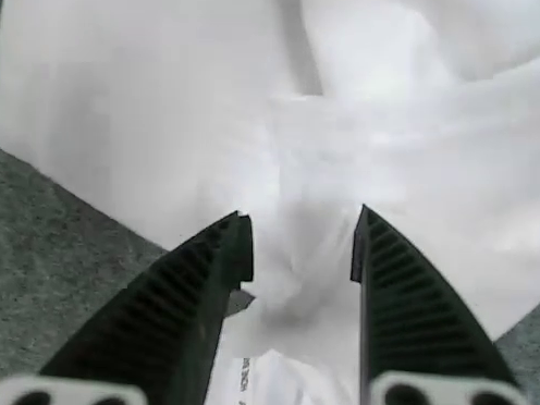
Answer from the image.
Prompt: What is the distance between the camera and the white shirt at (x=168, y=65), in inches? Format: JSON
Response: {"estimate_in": 6.3}

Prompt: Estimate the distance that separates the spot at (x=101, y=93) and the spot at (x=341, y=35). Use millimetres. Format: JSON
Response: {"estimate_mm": 82}

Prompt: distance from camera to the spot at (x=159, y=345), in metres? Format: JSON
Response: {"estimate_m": 0.092}

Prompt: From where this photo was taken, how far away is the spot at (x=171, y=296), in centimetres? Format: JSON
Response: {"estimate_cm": 10.3}

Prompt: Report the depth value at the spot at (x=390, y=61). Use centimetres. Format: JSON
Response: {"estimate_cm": 15.1}

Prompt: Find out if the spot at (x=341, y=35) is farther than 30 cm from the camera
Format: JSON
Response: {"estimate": false}

